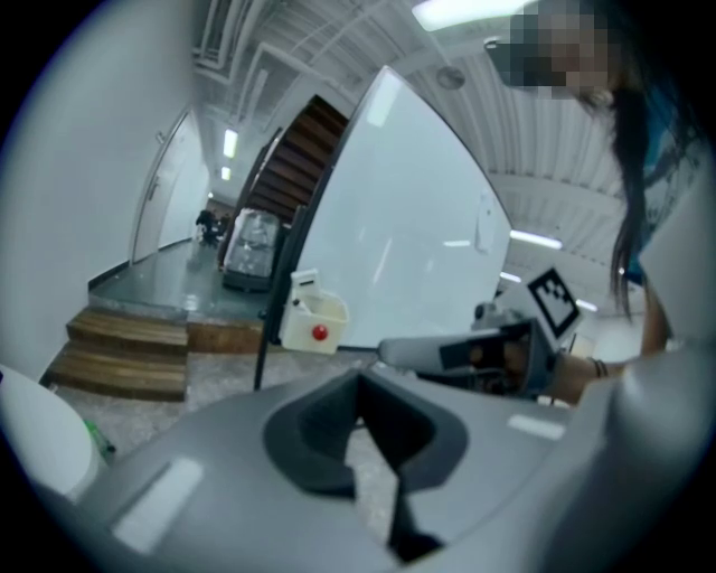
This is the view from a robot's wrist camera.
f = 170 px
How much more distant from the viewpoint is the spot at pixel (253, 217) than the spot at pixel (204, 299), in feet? About 2.1 ft
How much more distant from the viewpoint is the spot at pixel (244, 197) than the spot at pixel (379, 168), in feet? About 6.6 ft
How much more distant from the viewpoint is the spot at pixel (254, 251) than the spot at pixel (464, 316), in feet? About 4.3 ft
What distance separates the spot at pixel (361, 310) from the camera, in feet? About 1.6 ft
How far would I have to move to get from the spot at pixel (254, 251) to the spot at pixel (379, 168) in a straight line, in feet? About 7.8 ft
